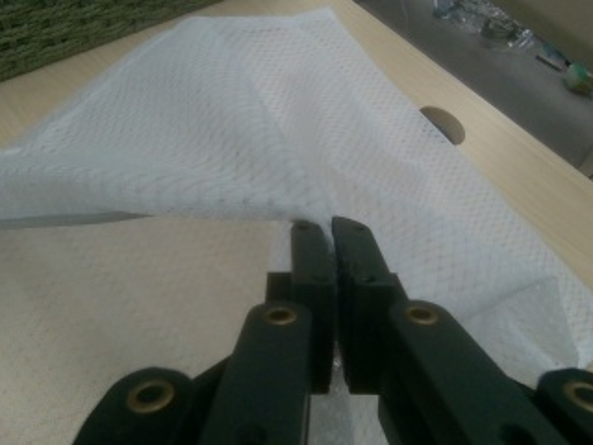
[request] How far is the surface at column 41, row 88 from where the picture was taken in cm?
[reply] 27.6 cm
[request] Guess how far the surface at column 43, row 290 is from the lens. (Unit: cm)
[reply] 20.9 cm
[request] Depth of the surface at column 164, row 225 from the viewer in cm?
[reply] 24.5 cm
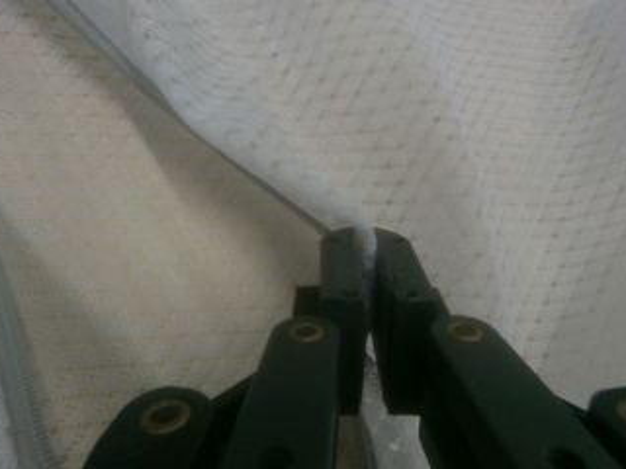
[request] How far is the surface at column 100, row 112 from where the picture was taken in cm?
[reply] 11.3 cm
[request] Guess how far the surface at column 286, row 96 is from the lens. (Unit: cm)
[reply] 12.4 cm
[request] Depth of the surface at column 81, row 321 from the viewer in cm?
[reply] 11.4 cm
